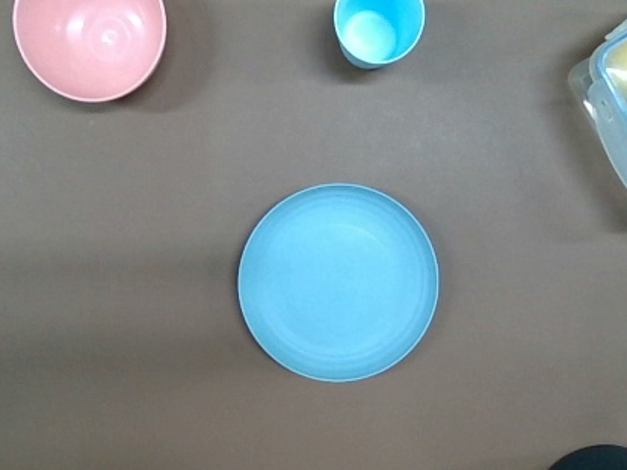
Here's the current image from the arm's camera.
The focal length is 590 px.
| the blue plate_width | 20.0 centimetres |
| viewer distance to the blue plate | 59.7 centimetres |
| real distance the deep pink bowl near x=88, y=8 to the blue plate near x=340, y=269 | 34.6 centimetres |
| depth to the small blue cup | 54.3 centimetres |
